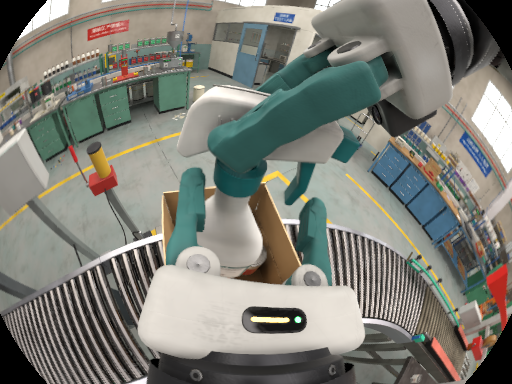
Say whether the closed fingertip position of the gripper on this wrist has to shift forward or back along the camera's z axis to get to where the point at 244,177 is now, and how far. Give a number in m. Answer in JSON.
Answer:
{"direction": "back", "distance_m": 0.028}

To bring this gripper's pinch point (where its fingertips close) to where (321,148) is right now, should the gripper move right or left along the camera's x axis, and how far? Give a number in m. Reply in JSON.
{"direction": "right", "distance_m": 0.033}

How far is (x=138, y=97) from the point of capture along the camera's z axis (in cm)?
266.4

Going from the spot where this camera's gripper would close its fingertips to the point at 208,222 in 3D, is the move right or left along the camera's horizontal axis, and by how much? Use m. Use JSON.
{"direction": "left", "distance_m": 0.040}

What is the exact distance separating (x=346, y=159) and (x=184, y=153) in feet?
0.301

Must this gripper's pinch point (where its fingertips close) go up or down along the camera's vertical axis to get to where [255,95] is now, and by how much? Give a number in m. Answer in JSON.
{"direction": "up", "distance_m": 0.048}

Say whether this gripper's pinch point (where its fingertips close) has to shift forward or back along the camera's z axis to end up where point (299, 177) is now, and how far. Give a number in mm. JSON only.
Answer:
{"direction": "back", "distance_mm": 19}

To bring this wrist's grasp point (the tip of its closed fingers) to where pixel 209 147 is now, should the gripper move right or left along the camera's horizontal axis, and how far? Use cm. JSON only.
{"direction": "left", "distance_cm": 2.0}

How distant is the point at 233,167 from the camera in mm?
73

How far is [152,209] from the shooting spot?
4.980 ft

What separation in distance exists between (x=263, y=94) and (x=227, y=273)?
0.226 metres

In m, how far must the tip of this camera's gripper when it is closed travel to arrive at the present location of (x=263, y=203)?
0.372

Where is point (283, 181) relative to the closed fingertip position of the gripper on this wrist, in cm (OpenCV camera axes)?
(35.9, -13.9, 208.7)

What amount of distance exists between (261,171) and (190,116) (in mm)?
52

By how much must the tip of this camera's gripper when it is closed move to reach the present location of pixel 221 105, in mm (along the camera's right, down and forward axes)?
(-15, -39, -56)

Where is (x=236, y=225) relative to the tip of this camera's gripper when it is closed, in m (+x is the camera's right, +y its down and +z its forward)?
(-0.016, 0.026, 0.014)

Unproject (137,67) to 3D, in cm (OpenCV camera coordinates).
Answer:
(-222.7, -234.0, 204.5)

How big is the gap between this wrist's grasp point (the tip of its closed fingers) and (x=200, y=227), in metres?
0.049

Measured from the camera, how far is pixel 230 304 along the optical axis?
0.126 ft

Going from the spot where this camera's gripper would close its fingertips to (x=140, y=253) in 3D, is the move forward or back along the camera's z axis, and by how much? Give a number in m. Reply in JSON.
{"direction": "forward", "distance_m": 0.398}
